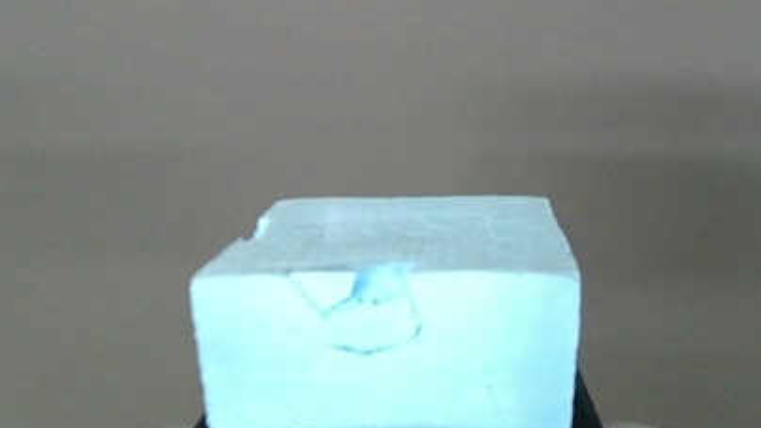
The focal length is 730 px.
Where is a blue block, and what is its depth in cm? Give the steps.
Position in the image: (387, 340)
Endpoints: (204, 390), (571, 390)
Apparent size = 571 - 204 = 367 px
Real size ≈ 6.0 cm
Distance from the camera = focal length · real size / apparent size = 730 · 6.0 / 367 = 11.9 cm
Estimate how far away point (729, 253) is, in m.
0.44
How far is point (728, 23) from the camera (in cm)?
40.1
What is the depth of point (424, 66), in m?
0.42
